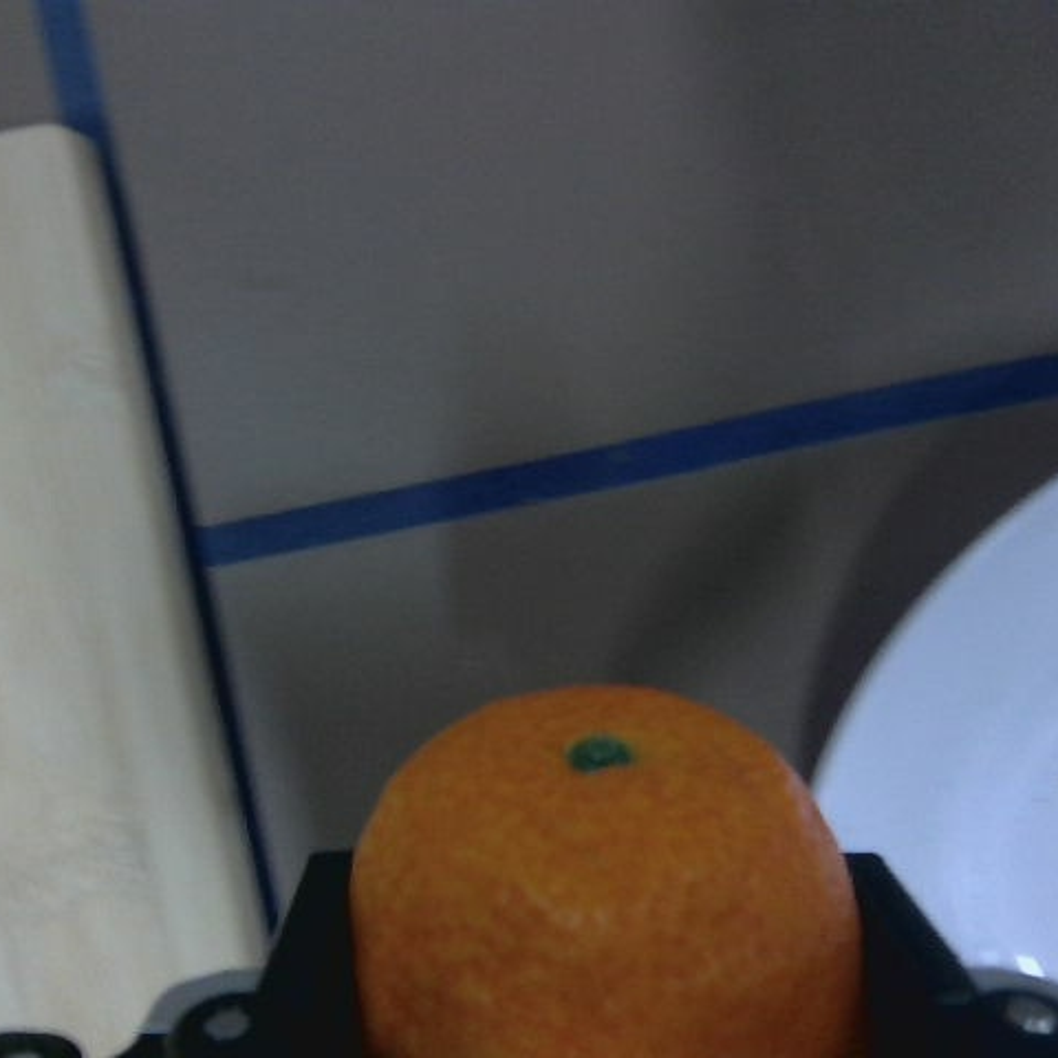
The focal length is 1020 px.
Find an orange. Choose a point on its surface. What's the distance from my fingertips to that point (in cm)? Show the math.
Where the fingertips would meet: at (587, 898), depth ≈ 16.0 cm
Orange: at (598, 871), depth ≈ 11.3 cm
Ahead = object depth - fingertip depth = 11.3 - 16.0 = -4.7 cm
Right of the fingertips ≈ -0.2 cm
Down from the fingertips ≈ -2.0 cm
Distance = sqrt(ahead^2 + right^2 + down^2) = sqrt((-4.7)^2 + (-0.2)^2 + (-2.0)^2) = 5.1 cm
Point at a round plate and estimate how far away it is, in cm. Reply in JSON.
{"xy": [1015, 754], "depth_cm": 23.7}
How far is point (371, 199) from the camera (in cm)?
21.0
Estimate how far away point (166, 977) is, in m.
0.244
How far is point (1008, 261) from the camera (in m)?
0.220
